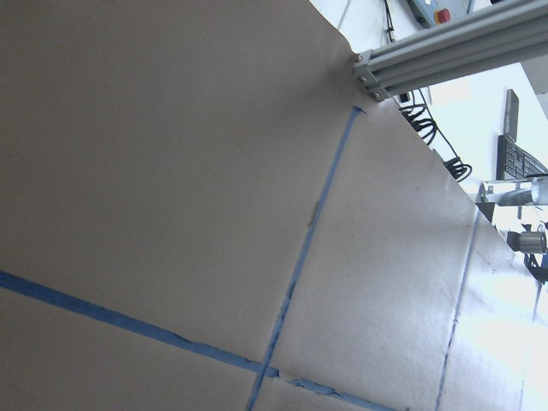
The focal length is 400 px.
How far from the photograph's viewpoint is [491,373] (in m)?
0.786

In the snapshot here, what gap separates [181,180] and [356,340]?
1.019 ft

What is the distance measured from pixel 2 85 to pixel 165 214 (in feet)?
0.480

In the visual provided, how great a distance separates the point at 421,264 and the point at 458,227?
0.142 meters

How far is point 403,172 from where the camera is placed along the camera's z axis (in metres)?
0.590

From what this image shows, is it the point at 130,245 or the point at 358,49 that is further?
the point at 358,49

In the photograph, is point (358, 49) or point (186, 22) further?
point (358, 49)

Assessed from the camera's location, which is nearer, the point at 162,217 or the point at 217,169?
the point at 162,217

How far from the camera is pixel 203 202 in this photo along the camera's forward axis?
1.199ft

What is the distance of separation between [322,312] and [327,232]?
94 mm

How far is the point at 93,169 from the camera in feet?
0.996

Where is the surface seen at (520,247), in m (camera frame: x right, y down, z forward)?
(0.615, 0.098, 0.994)

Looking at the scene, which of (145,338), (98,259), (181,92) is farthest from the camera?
(181,92)

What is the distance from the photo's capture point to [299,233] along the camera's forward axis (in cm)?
44.5

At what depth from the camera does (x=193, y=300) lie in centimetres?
35.6

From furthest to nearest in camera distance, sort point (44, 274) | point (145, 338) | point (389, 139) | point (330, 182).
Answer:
point (389, 139), point (330, 182), point (145, 338), point (44, 274)

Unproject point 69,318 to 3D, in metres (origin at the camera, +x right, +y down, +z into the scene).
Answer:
(-0.149, 0.081, 0.289)

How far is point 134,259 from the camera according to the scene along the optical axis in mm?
322

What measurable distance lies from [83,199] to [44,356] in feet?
0.372

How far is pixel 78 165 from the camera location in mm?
296

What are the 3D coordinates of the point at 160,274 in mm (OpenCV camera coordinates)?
(-96, 56, 336)

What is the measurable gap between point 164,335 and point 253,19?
320 millimetres

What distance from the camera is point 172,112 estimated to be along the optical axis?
348 mm
